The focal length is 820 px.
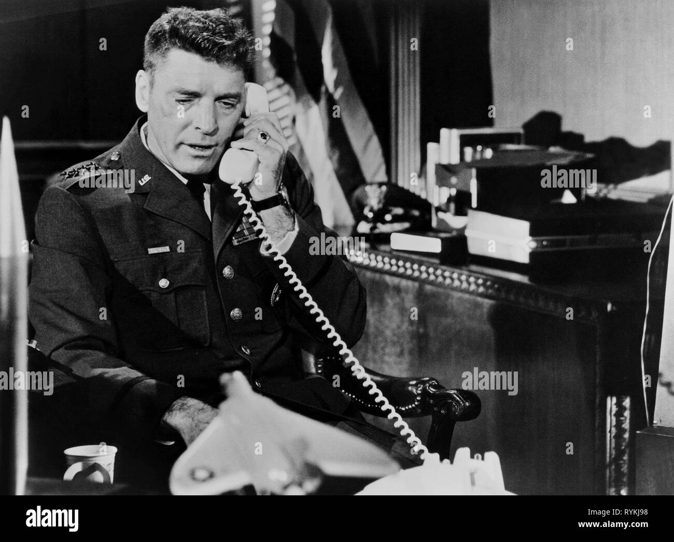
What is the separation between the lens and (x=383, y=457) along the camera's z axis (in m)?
2.50

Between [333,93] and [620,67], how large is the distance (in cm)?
93

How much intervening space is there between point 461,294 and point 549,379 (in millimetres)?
391

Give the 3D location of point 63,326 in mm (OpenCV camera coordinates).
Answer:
(-795, 161, 2379)

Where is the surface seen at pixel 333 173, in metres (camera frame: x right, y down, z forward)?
(-0.01, -0.32, 2.66)

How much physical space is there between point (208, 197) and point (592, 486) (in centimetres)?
153

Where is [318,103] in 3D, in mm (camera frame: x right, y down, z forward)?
(-60, -542, 2645)

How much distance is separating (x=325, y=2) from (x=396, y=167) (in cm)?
58

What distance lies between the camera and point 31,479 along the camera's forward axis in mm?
2615

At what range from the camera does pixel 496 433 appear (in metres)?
2.66

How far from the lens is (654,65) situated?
104 inches

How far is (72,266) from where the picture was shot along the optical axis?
2.38 meters

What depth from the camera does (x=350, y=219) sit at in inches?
104

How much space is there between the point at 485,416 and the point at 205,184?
1167mm

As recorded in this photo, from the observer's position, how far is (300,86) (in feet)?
8.67

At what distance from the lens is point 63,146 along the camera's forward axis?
2605 millimetres

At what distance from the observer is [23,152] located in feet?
8.57
